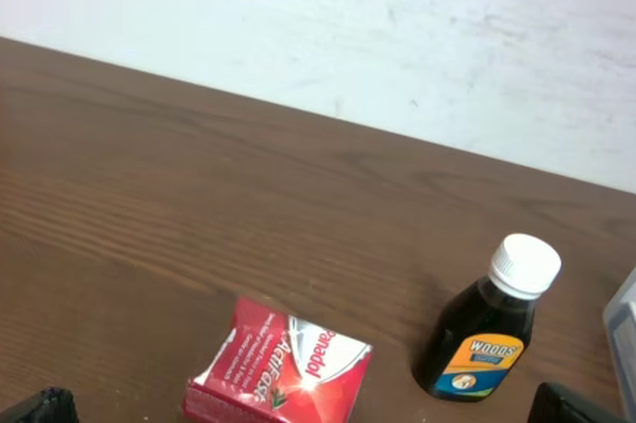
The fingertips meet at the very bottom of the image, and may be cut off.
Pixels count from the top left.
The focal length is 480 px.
<question>In the left-right direction, how far is the red box near [274, 392] from the fingers (cm)?</question>
<answer>Just about 0.8 cm to the left.</answer>
<question>Please report the left/right offset of the small dark bottle near [479, 341] from the gripper. Use cm.</question>
<answer>Roughly 10.4 cm to the right.</answer>
<question>Along the gripper's pointing direction, how far is the fingertip plane from the white cap near [525, 262] (cm)?</question>
<answer>13.5 cm in the pointing direction.</answer>
